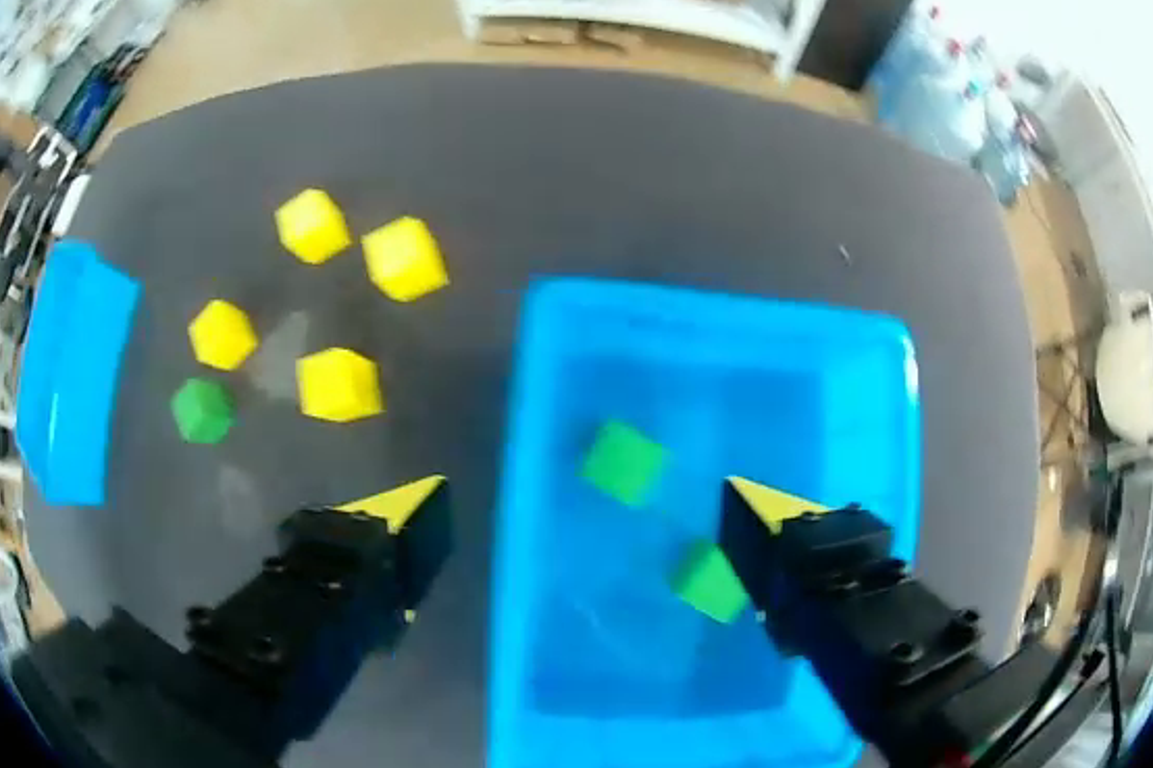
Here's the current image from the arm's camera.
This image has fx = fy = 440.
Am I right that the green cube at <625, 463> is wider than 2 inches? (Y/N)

N

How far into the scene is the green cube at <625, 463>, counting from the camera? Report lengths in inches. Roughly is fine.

Depth: 7 inches.

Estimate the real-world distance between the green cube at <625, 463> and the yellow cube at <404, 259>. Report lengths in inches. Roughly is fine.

Approximately 6 inches.

